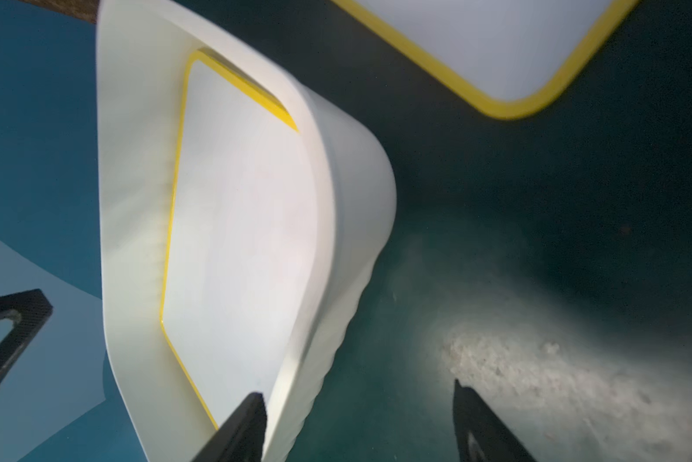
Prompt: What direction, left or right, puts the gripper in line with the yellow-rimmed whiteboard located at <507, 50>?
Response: I'd say right.

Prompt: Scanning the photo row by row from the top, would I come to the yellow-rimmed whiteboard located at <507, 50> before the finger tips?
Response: Yep.

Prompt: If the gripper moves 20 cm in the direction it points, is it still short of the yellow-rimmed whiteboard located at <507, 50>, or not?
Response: Nope

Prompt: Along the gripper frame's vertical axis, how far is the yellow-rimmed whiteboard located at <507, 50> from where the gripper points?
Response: You'd move 10.0 cm up.

